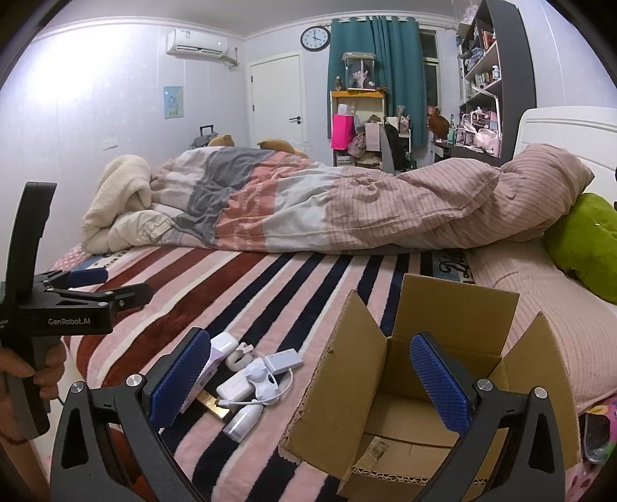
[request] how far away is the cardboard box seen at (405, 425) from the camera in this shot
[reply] 0.219 m
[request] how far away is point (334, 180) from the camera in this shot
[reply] 0.650 m
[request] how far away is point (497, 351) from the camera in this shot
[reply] 0.175 m
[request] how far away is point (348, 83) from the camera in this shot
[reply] 2.141 m
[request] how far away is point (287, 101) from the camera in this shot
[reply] 2.688 m
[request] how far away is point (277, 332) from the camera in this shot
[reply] 0.377 m
